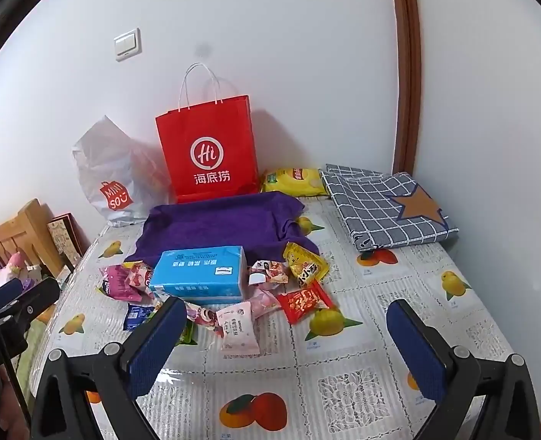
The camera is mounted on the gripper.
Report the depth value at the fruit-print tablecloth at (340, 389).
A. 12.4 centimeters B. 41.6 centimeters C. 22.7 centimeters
C.
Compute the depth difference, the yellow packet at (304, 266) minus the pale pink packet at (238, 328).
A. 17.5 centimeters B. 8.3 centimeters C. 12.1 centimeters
B.
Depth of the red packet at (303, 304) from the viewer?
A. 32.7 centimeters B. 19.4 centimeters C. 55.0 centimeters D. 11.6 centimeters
A.
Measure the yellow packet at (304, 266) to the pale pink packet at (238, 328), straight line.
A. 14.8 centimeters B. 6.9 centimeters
A.
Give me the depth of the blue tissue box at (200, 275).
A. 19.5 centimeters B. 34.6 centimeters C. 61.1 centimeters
B.
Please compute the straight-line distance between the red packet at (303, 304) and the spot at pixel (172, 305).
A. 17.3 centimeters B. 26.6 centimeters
B.
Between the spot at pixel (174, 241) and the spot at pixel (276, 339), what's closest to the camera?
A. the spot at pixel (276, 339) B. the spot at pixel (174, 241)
A.
